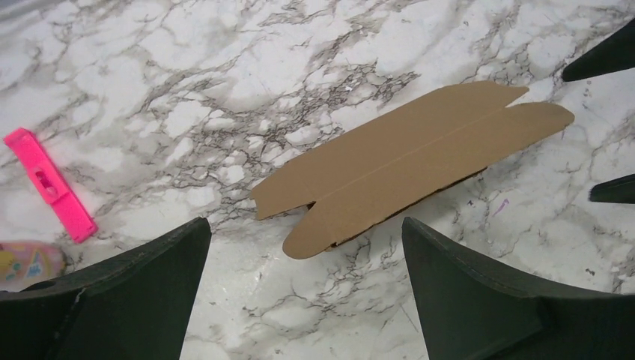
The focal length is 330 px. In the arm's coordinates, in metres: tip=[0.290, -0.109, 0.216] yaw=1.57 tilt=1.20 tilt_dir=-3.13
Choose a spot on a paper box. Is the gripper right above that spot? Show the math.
Paper box: at (428, 144)
Going straight down, the gripper lands at: (311, 247)
Error right in the picture ≈ 0.089 m
Error up in the picture ≈ 0.078 m
Picture right, in the arm's axes = (cos(yaw), sin(yaw)) = (cos(1.57), sin(1.57)) = (0.001, 1.000)
Picture up, in the arm's axes = (-sin(yaw), cos(yaw)) = (-1.000, 0.001)
Move = error right · picture right + error up · picture up = 0.089 · (0.001, 1.000) + 0.078 · (-1.000, 0.001) = (-0.078, 0.089) m
New position = tip + move = (0.290, -0.109) + (-0.078, 0.089) = (0.212, -0.020) m
Length of the move = √((-0.078)² + 0.089²) = 0.118 m
Lined up (within 0.02 m)? 0.118 ≥ 0.02, so no
